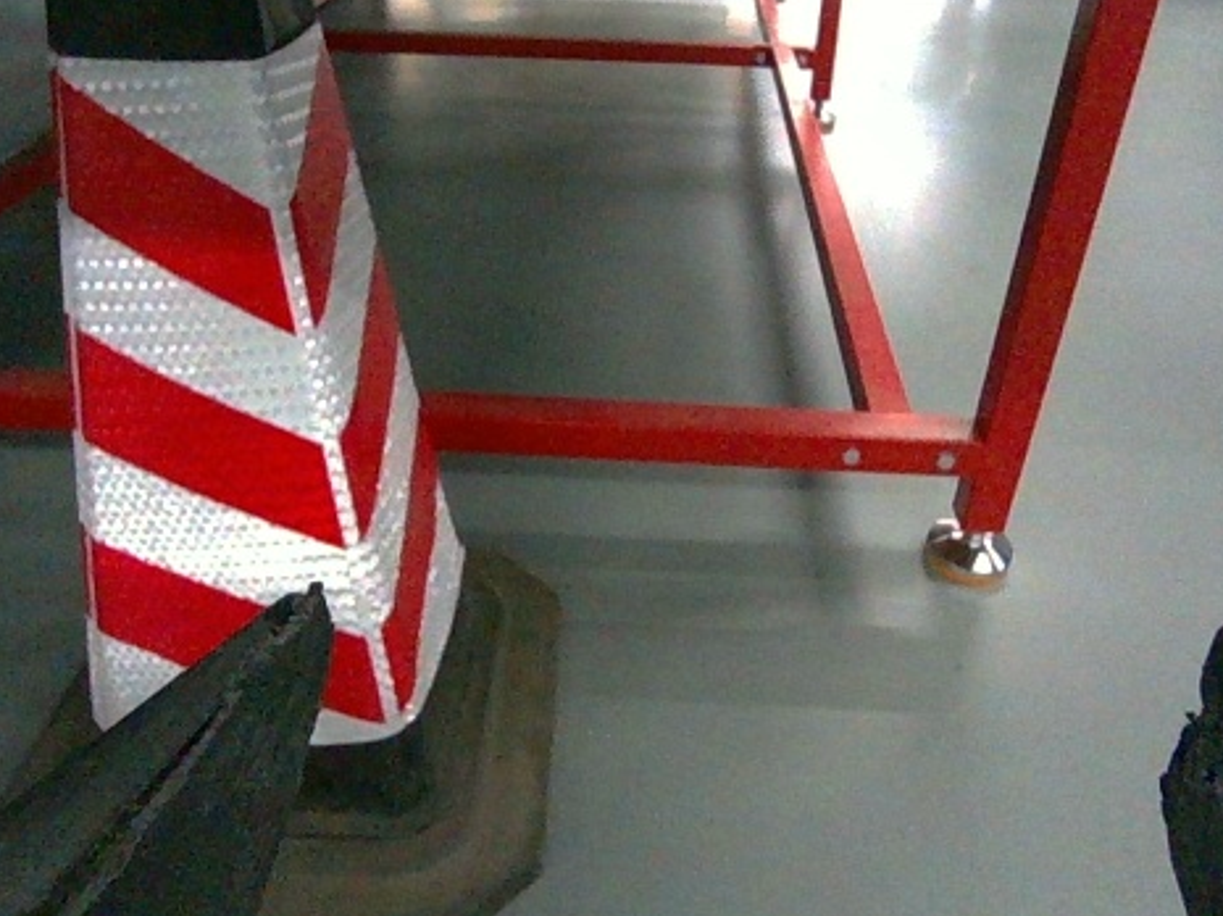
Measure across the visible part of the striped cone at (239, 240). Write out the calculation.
True size ≈ 16.6 cm
Opposite edges: (63, 254), (372, 231)
Size in the image = √((372 - 63)² + (254 - 231)²) = 310 px
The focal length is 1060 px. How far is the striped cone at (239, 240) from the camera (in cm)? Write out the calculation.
Depth = focal length × true size / size in the image = 1060 × 16.6 / 310 = 56.8 cm
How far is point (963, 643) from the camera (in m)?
0.892
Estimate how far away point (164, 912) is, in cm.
7.5
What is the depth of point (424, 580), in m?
0.705
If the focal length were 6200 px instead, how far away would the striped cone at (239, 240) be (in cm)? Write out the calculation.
Depth = focal length × true size / size in the image = 6200 × 16.6 / 310 = 332.0 cm
